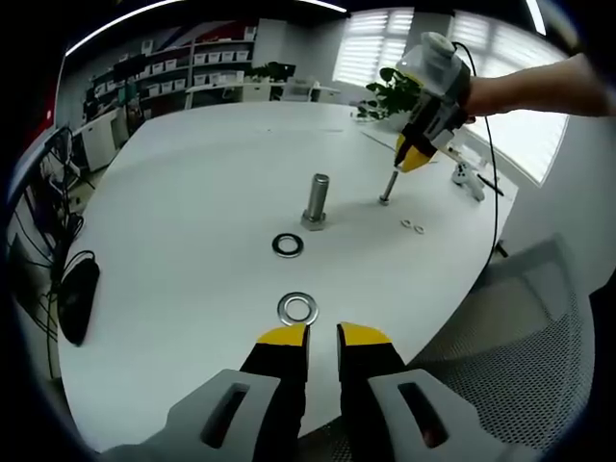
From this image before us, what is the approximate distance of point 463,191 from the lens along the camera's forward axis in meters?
0.494

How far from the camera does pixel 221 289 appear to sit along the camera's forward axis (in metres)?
0.177

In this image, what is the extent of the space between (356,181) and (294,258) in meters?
0.220

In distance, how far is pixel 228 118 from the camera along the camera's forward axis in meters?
0.599

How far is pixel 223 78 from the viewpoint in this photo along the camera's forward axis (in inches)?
94.45

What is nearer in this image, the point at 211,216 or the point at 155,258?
the point at 155,258

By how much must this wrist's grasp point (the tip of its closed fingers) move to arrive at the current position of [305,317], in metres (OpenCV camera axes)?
(-0.009, 0.025, 0.050)

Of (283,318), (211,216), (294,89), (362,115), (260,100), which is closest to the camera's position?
(283,318)

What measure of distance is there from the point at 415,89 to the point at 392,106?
0.153 metres

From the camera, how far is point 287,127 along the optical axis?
56.8 centimetres

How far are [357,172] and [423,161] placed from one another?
0.579 ft

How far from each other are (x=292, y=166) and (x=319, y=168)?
5.3 centimetres

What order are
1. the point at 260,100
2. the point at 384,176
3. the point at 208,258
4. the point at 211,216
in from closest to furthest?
the point at 208,258 → the point at 211,216 → the point at 384,176 → the point at 260,100

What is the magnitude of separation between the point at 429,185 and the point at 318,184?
1.200 feet

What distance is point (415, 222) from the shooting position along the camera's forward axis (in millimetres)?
312

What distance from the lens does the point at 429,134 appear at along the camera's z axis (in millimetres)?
210

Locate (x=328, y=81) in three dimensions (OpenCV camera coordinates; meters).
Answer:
(0.247, -3.691, 3.913)

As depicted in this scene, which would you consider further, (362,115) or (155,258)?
(362,115)

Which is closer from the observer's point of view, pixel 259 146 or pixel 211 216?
pixel 211 216

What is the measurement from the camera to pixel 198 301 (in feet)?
0.532

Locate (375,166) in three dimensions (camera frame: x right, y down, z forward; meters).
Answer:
(0.135, -0.160, 0.449)

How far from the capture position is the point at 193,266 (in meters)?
0.188

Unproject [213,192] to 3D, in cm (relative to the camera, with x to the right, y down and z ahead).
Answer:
(-16.3, -6.5, 28.1)

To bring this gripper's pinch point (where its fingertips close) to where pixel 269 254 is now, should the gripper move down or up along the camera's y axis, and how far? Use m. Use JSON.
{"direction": "up", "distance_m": 0.028}

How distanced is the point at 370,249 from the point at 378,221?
0.063 m

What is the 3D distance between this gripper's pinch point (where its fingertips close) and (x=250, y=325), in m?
0.073

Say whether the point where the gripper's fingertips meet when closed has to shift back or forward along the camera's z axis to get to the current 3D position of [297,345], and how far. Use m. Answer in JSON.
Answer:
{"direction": "back", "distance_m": 0.039}
